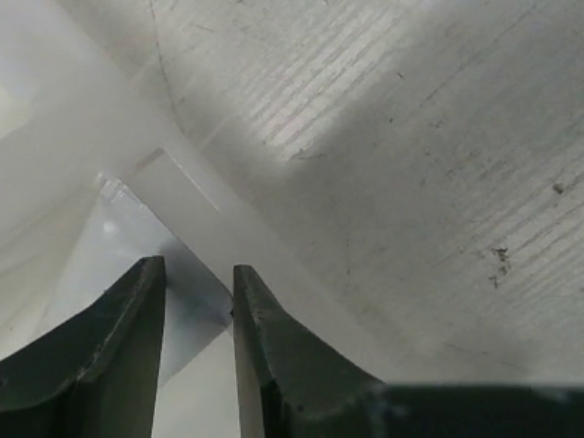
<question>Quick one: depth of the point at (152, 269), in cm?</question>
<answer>13.5 cm</answer>
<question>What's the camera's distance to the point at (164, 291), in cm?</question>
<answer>15.0 cm</answer>
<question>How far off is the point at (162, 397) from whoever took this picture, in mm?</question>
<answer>217 mm</answer>
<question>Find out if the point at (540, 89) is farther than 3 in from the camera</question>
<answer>yep</answer>
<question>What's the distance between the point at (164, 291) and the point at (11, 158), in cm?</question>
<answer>5.2 cm</answer>
